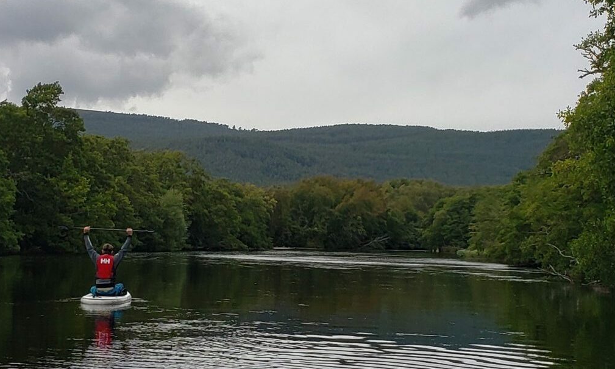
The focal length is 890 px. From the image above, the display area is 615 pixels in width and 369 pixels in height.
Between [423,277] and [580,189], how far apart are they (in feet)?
39.6

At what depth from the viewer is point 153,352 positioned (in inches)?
787

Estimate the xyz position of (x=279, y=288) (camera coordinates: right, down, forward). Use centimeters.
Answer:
(-132, 490, 4218)

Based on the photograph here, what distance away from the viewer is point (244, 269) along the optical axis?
60.1m

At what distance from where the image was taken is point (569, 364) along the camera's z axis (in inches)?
781

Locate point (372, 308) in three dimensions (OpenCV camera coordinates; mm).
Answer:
(2398, 4549, 32804)

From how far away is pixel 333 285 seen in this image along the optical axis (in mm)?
44864

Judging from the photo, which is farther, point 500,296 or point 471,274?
point 471,274

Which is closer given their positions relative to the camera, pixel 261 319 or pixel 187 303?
pixel 261 319

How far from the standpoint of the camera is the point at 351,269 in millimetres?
64010

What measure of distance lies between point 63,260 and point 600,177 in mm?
51217

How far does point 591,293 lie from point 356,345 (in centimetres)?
2589

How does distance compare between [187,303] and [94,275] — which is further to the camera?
[94,275]

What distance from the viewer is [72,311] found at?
92.9 feet

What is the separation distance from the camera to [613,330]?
27045 millimetres

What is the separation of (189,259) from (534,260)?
29.6m

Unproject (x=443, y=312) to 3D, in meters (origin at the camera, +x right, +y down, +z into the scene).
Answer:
(4.84, 4.56, 31.79)

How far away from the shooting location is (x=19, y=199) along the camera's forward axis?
3143 inches

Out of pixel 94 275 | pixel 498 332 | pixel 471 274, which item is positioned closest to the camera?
pixel 498 332

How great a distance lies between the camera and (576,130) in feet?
95.1

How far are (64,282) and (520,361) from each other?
90.5 ft

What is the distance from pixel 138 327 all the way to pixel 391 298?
15129 millimetres

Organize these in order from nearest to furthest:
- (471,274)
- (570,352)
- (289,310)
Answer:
(570,352) → (289,310) → (471,274)
